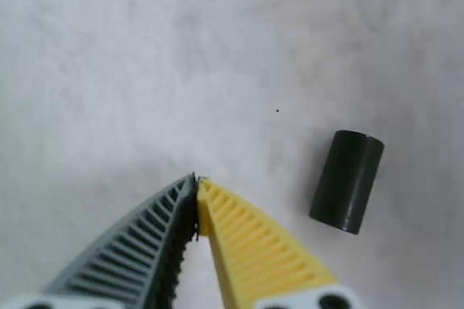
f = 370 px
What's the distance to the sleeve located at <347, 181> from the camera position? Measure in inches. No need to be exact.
5
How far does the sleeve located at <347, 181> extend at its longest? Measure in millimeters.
34
